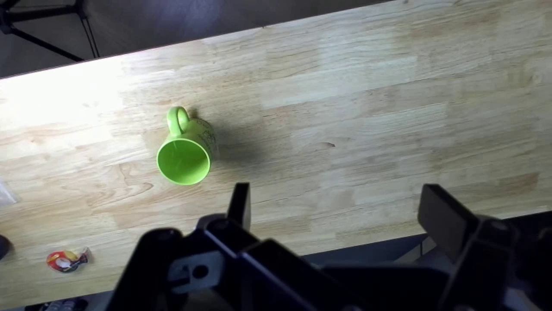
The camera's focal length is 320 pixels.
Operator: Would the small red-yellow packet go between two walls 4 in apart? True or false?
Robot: True
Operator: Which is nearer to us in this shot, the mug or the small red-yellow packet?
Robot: The mug is closer to the camera.
